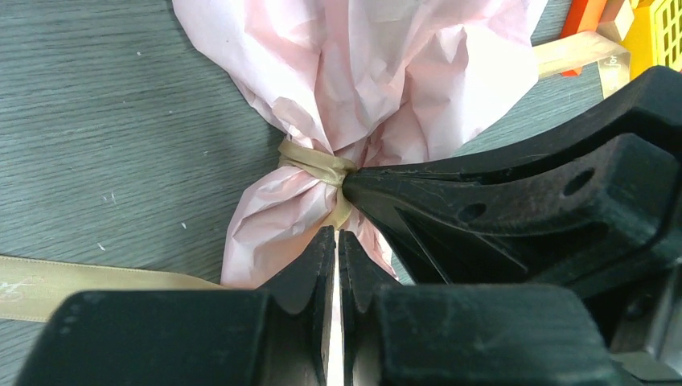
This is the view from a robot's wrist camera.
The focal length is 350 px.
**Answer farther or closer: relative to the camera, which way must the knot at (327, 166) move to reach the tan ribbon at (583, 48)?**
farther

**Answer down or up: on screen, which way is the tan ribbon at (583, 48) from the knot at (327, 166)?**
up

**Which way across the photo must the knot at (327, 166) be dragged so that it reaches the tan ribbon at (583, 48)? Answer right or left.**
right

